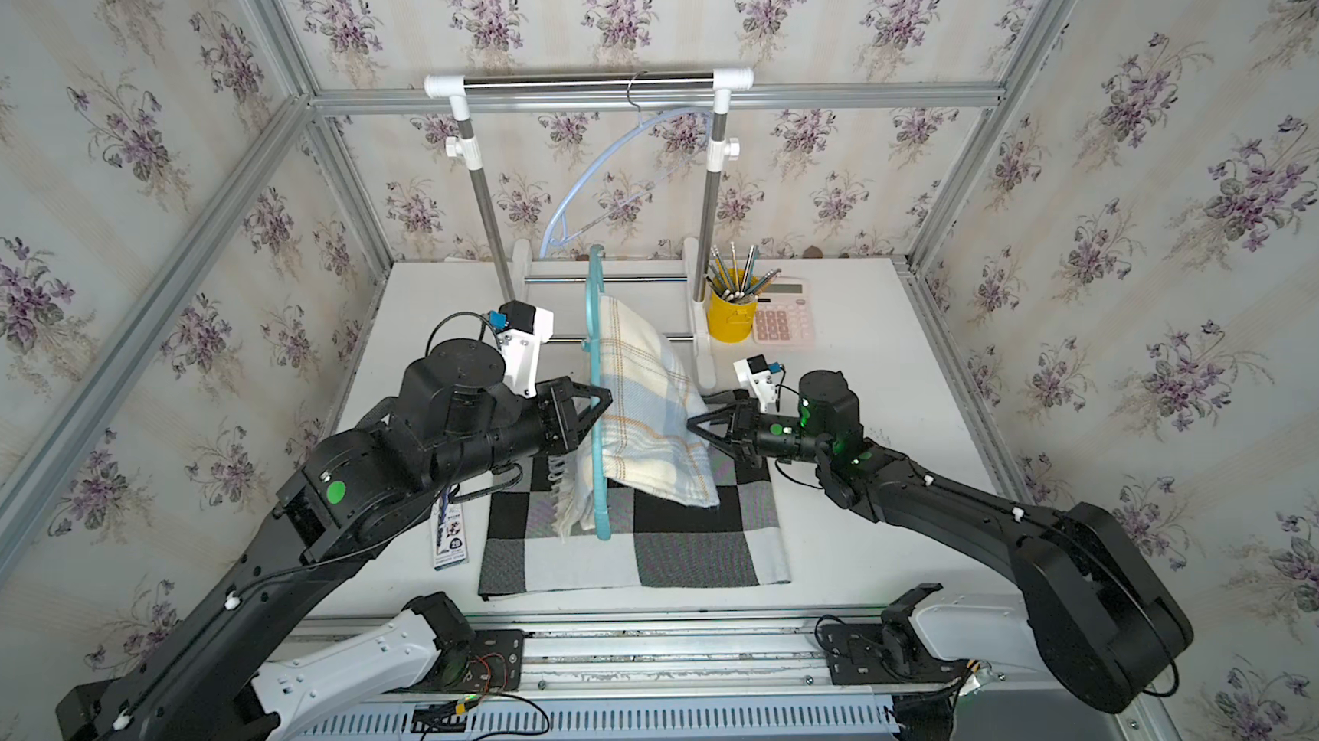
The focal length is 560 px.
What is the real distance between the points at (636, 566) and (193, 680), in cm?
55.3
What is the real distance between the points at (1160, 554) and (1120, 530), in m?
0.427
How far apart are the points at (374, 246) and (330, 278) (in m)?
0.146
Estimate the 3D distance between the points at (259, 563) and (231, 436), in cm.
53.1
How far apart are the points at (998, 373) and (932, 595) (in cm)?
54.8
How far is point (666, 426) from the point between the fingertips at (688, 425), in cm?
6.3
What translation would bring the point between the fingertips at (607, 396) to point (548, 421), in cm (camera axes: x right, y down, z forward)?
-4.8, 0.9, -9.0
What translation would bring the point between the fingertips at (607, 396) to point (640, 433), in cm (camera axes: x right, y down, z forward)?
3.7, 5.8, 8.5
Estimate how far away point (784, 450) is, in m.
0.718
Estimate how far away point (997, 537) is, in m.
0.481
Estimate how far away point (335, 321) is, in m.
1.087
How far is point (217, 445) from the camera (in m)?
0.773
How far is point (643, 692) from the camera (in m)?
0.731
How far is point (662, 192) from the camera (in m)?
1.148
